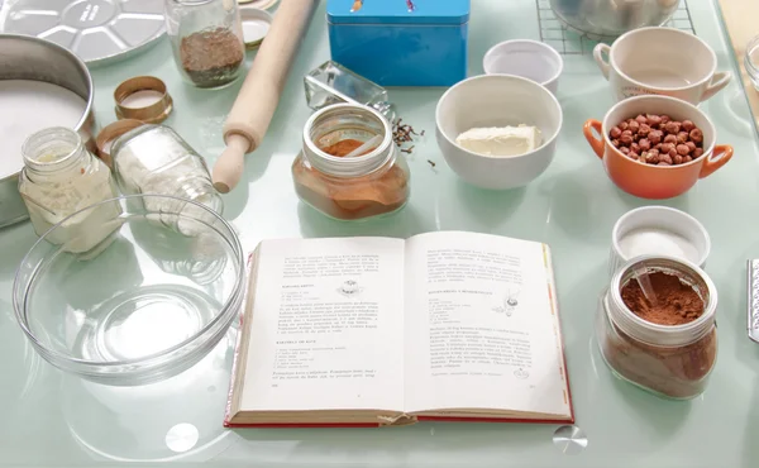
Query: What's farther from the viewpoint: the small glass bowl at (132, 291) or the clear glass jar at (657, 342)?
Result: The small glass bowl.
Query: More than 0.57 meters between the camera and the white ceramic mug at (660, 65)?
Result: Yes.
